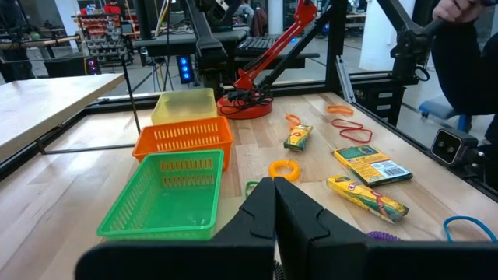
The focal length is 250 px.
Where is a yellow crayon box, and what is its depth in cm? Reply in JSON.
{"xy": [381, 205], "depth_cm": 29.5}
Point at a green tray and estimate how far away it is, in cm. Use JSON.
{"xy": [165, 207], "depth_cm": 34.5}
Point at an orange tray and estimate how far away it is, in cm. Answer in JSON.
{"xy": [201, 134], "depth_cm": 47.8}
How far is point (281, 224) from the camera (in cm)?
8.5
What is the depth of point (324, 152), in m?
0.451
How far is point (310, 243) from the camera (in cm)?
6.0
